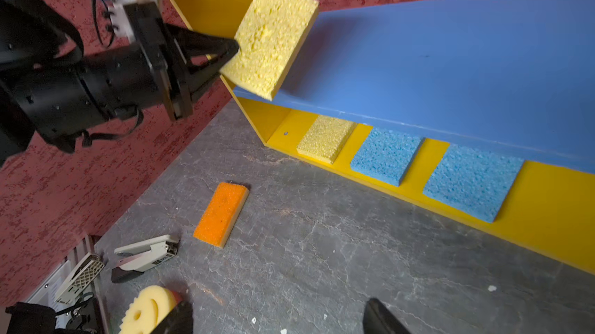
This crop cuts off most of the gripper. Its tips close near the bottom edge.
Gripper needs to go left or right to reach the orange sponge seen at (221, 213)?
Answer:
Left, judging by the image.
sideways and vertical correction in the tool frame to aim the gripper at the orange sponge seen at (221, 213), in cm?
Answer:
Shift 10.1 cm left and 15.7 cm down.
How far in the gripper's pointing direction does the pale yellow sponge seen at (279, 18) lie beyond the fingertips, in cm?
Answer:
About 25.0 cm along the axis.
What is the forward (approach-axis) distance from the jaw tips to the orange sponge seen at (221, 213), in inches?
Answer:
12.1 in from the fingertips.
